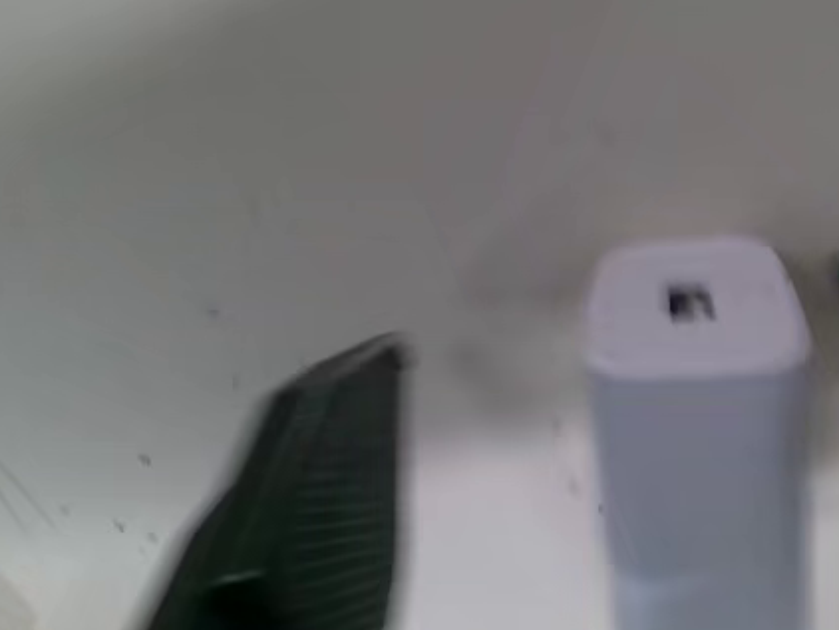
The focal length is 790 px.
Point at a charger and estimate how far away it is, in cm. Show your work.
Pixel: (694, 438)
Opposite edges: (597, 466), (807, 451)
Size in the image = √((807 - 597)² + (466 - 451)²) = 211 px
True size ≈ 2.4 cm
Depth = focal length × true size / size in the image = 790 × 2.4 / 211 = 9.0 cm
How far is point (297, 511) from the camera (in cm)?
7.1
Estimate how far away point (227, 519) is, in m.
0.070
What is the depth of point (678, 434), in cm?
8.6
